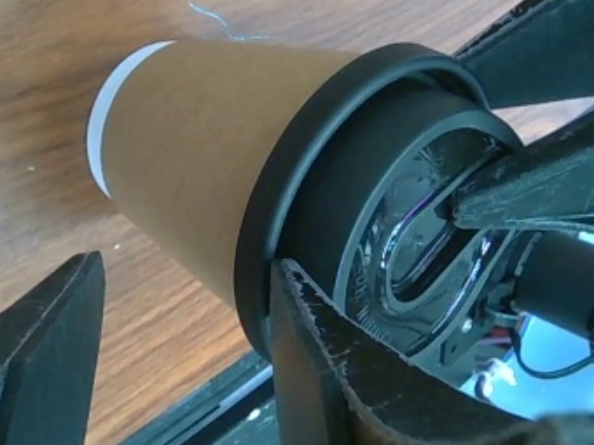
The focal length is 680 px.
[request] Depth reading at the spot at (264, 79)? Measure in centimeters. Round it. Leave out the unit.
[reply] 16
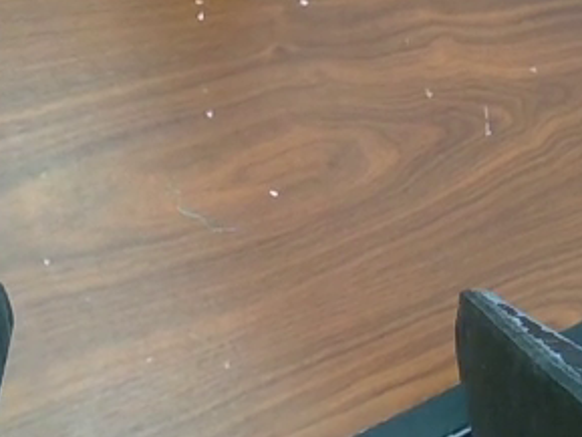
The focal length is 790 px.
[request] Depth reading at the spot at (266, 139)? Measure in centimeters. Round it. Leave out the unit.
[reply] 51
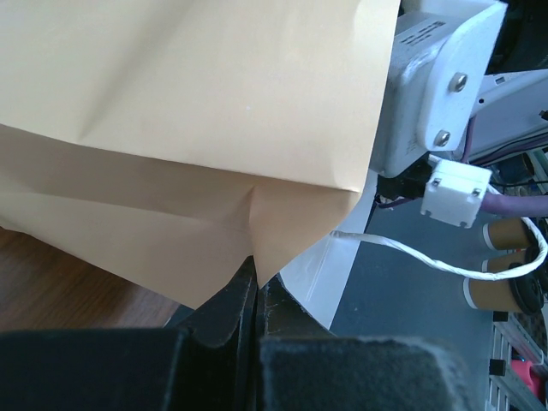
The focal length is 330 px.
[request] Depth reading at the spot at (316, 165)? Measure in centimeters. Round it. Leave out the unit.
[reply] 9
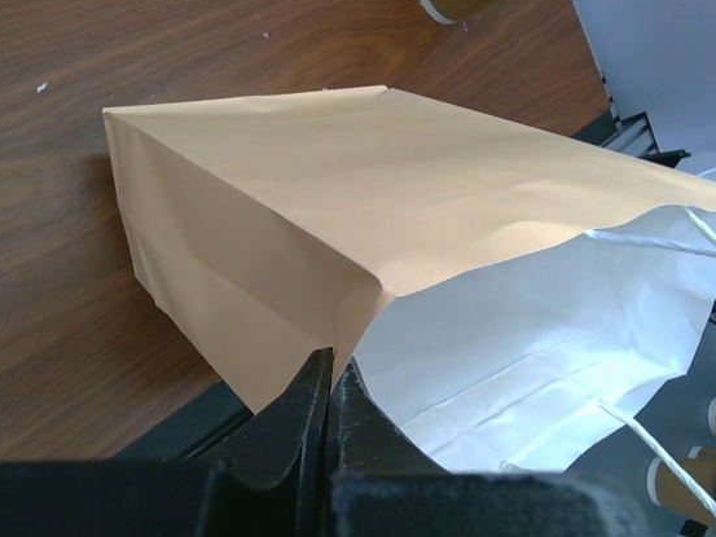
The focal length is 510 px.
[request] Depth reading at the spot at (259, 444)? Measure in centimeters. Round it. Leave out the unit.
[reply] 8
